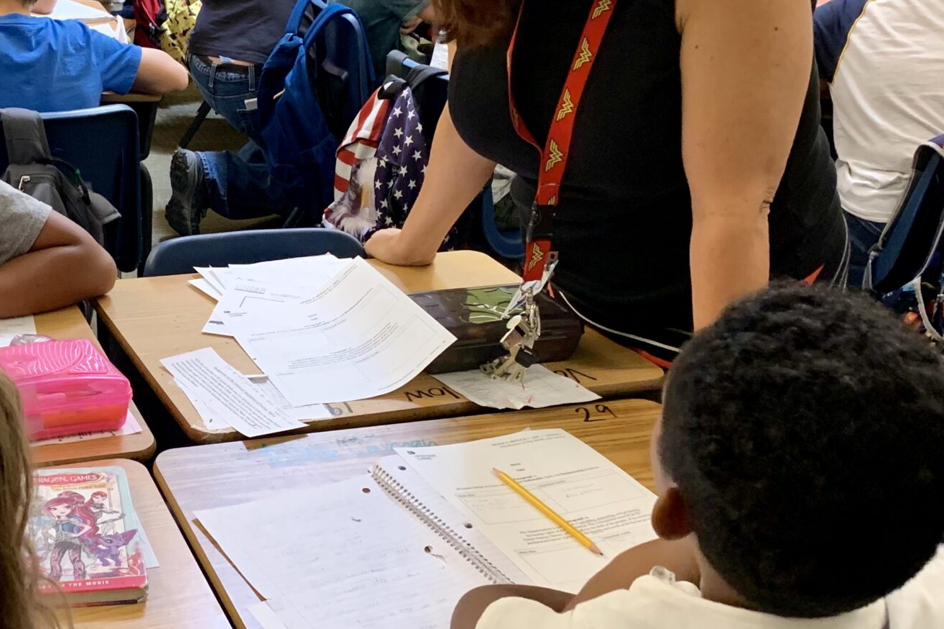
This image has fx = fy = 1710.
Checking: how far is the backpack at (310, 99) from my camera right now?
3.31m
Okay, the worksheet paper at (347, 576) versus the red lanyard: which one's closer to the camera?
the worksheet paper
Tell me if the surface at (391, 313) is beyond 0.8m from the camera.
yes
Find the depth of the surface at (641, 107).
1.77m
does the camera sit more than 4m from the surface at (615, 276)
no
how far between the backpack at (310, 99) and the red lanyard at (562, 114)
1.51m
How far back from the lens is the surface at (591, 36)?
1.78m
